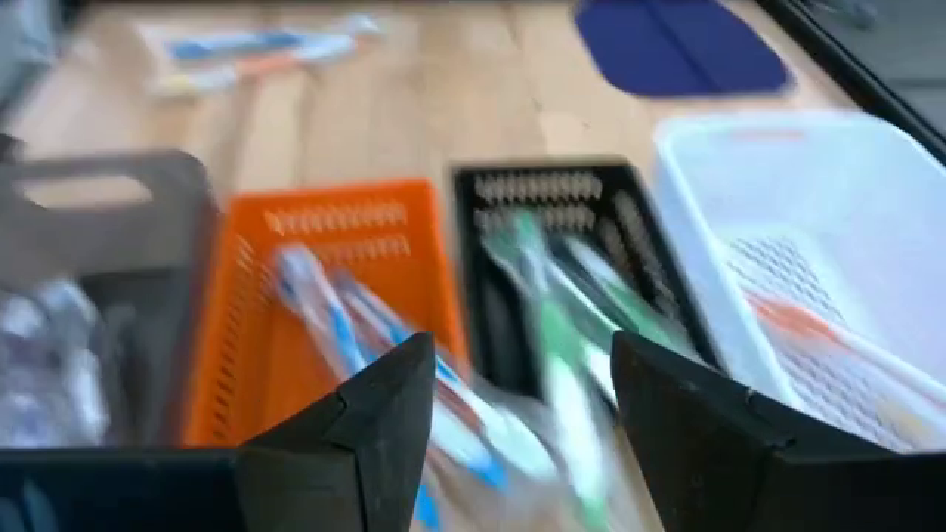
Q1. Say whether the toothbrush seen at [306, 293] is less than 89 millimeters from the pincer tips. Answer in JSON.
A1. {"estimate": false}

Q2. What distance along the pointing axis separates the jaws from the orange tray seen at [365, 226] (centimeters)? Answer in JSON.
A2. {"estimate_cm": 17.2}

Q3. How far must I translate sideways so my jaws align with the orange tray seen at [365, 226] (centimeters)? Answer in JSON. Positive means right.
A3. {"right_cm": -7.5}

